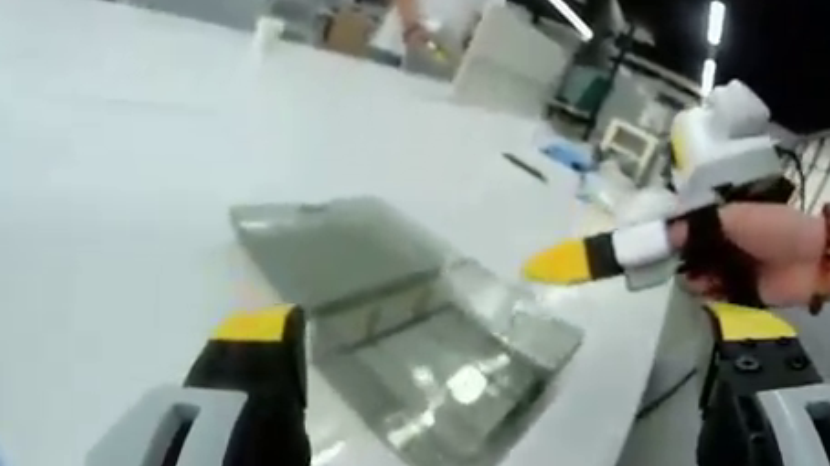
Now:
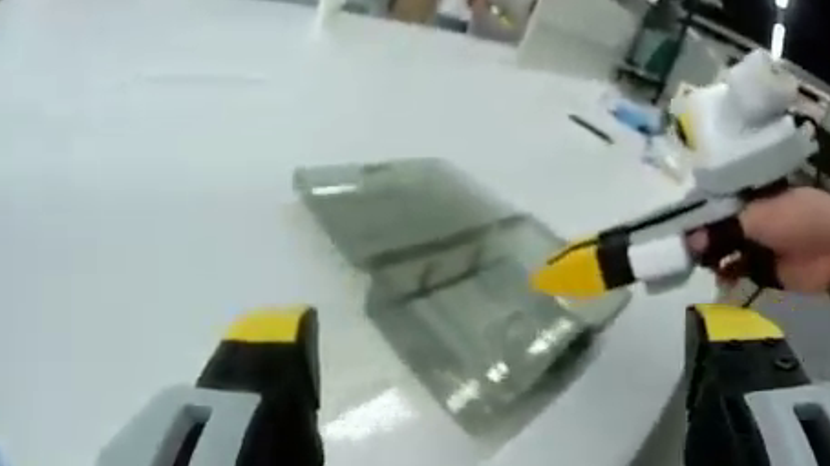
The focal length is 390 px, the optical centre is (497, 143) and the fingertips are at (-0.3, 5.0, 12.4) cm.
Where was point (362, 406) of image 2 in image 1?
[317, 460]
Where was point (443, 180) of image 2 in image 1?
[383, 221]
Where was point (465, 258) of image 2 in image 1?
[410, 304]
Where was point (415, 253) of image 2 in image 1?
[359, 298]
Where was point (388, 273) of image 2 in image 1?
[332, 320]
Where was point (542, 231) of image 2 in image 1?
[485, 274]
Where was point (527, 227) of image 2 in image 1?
[470, 271]
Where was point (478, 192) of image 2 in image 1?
[418, 235]
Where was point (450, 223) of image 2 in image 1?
[392, 268]
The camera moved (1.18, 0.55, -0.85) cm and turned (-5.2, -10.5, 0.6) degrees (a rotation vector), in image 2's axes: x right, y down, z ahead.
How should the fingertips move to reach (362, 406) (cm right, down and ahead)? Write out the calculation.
In image 1: (317, 460)
Lens distortion: too large to triangulate
Depth by eye: about 16.6 cm
Right of the camera: about -7.3 cm
Down from the camera: about 14.2 cm
From the fingertips = (right, down, depth) - fingertips = (-7.3, 14.2, 16.6) - (-0.3, 5.0, 12.4) = (-7.0, 9.2, 4.2) cm
Between the fingers? no
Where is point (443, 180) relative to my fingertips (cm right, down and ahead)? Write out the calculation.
In image 1: (383, 221)
Lens distortion: too large to triangulate
Depth by eye: about 37.5 cm
Right of the camera = (x - centre x) * depth / focal length = (443 - 497) * 37.5 / 390 = -5.2 cm
Down from the camera = (y - centre y) * depth / focal length = (180 - 143) * 37.5 / 390 = 3.6 cm
From the fingertips = (right, down, depth) - fingertips = (-5.2, 3.6, 37.5) - (-0.3, 5.0, 12.4) = (-4.9, -1.4, 25.1) cm
Between the fingers? no
